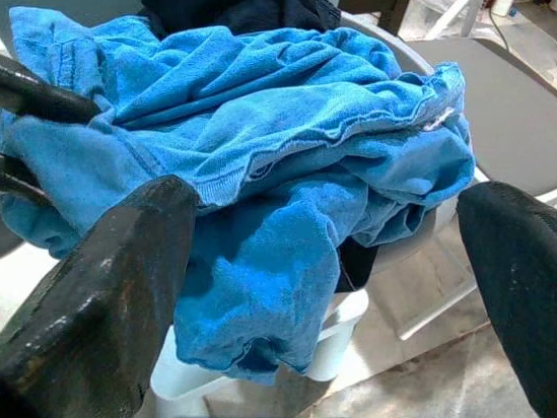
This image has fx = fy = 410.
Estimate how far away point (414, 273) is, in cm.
93.6
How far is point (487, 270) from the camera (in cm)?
8.9
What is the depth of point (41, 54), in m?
0.21
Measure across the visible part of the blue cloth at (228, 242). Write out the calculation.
True size ≈ 17.4 cm
Edge pixels: (221, 370), (242, 35)
Apparent size = √((242 - 221)² + (370 - 35)²) = 336 px
